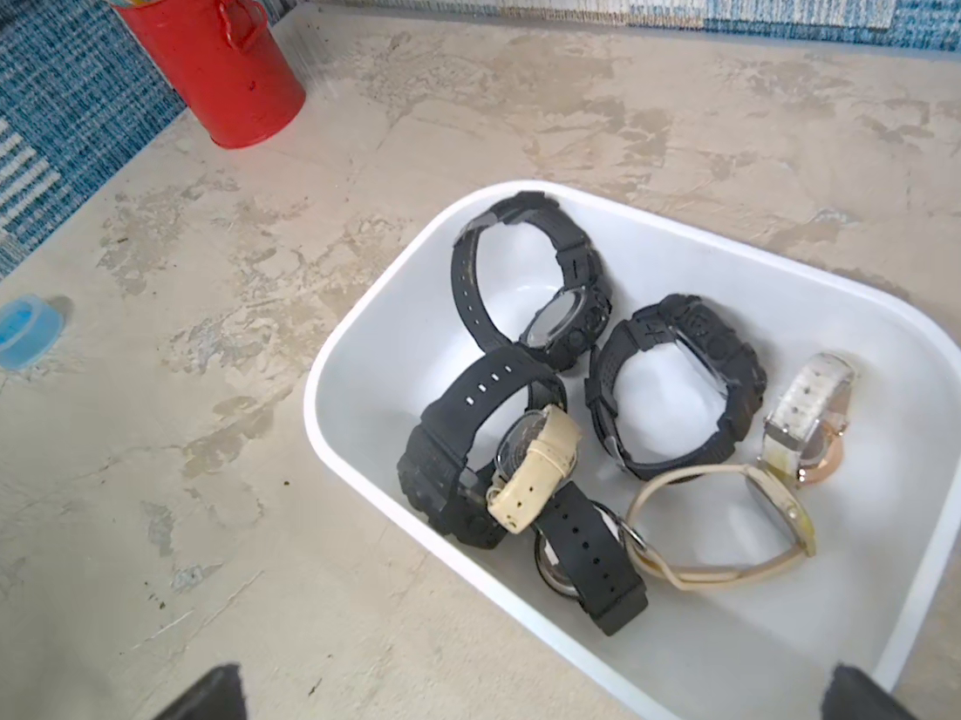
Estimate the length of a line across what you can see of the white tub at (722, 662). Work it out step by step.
Physical size ≈ 25.6 cm
Opposite edges: (418, 235), (921, 622)
Apparent size = √((921 - 418)² + (622 - 235)²) = 635 px
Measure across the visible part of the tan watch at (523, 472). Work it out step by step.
Physical size ≈ 5.1 cm
Opposite edges: (491, 515), (568, 414)
Apparent size = √((568 - 491)² + (515 - 414)²) = 127 px
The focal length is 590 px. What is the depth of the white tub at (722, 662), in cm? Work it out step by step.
Depth = focal length · physical size / apparent size = 590 · 25.6 / 635 = 23.8 cm
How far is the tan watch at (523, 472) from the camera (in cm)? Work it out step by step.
Depth = focal length · physical size / apparent size = 590 · 5.1 / 127 = 23.7 cm
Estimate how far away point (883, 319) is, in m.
0.22
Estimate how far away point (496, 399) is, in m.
0.23
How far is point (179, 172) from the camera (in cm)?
52.0
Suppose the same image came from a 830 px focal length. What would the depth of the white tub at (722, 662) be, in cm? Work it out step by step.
Depth = focal length · physical size / apparent size = 830 · 25.6 / 635 = 33.5 cm
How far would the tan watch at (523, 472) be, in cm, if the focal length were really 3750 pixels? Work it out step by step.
Depth = focal length · physical size / apparent size = 3750 · 5.1 / 127 = 150.6 cm
